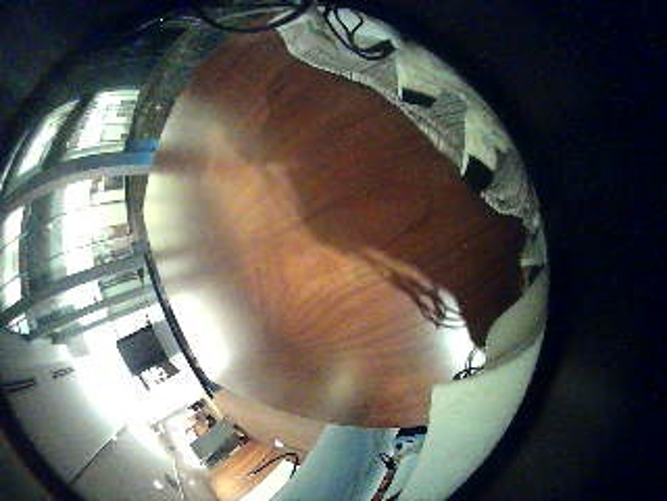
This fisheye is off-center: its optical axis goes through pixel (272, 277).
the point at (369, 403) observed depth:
4.0 in
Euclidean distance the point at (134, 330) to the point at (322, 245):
202.7 in
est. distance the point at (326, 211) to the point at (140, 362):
215.5 in
